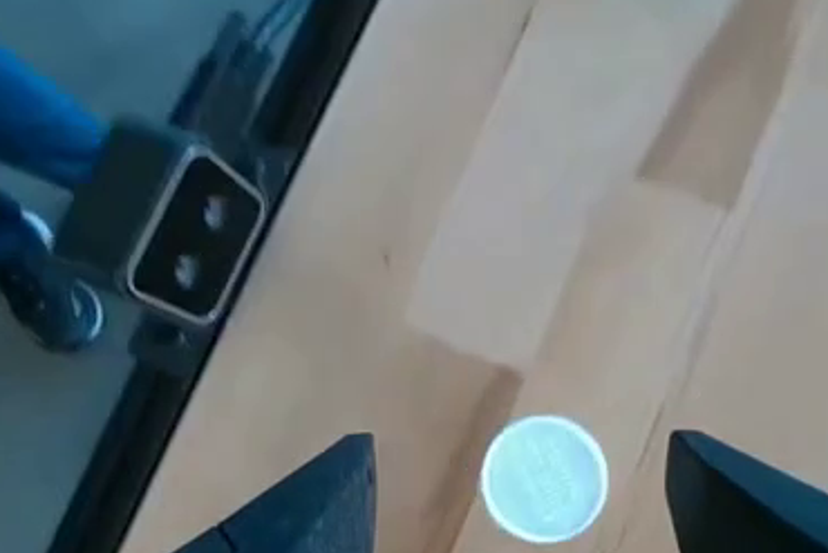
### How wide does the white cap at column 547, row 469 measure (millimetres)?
It measures about 26mm.

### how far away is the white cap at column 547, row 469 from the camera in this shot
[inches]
Close to 6.0in.

